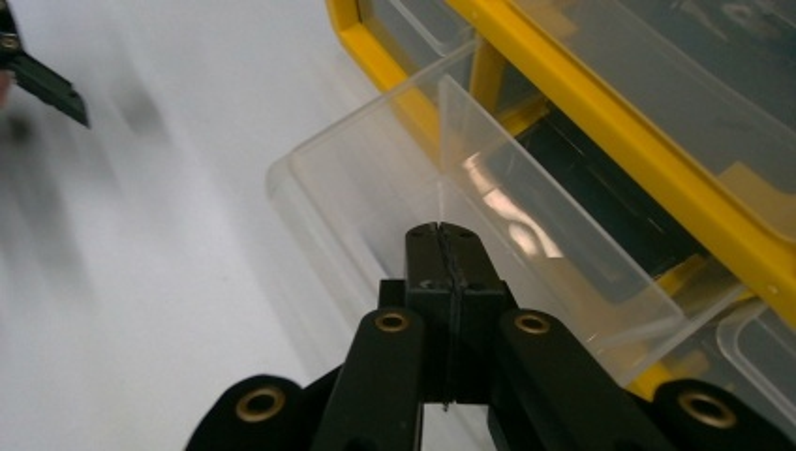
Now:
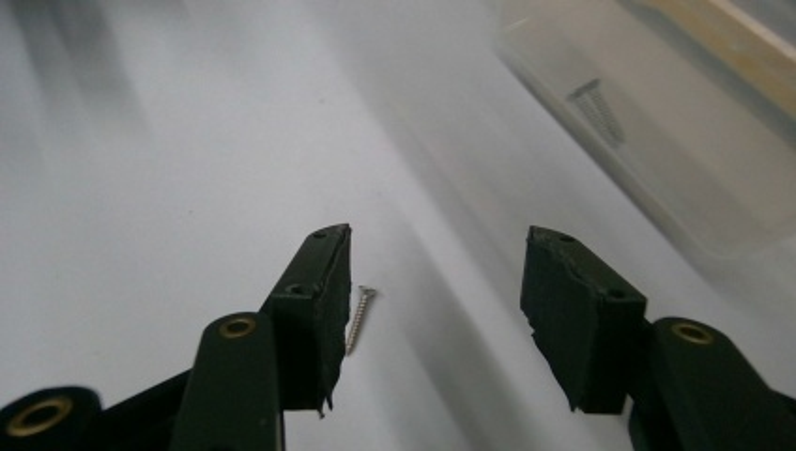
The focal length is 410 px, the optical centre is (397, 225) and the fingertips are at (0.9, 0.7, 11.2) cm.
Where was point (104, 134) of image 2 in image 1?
[60, 304]
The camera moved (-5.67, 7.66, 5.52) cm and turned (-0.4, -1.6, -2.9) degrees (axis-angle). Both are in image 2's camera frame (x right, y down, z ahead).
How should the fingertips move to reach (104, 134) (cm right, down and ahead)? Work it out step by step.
Match in image 1: (60, 304)
Lens distortion: small
Corrected for the turn = (60, 304) rotated by (0.4, 1.6, 2.9) degrees = (76, 283)
Parallax in y = 283 - 134 = 149 px
Pixels from centre = 283 - 225 = 58 px
Depth = (focal length · move down - pixels from centre · move ahead) / parallax = (410 · 7.66 - 58 · 5.52) / 149 = (3140.6 - 320.16) / 149 = 2820.44 / 149 = 18.9 cm
Right of the camera ≈ -13.7 cm
Down from the camera ≈ -4.2 cm
Offset = (right, down, depth) - fingertips = (-13.7, -4.2, 18.9) - (0.9, 0.7, 11.2) = (-14.6, -4.9, 7.7) cm
If I closed now, would that point be between the fingertips? no
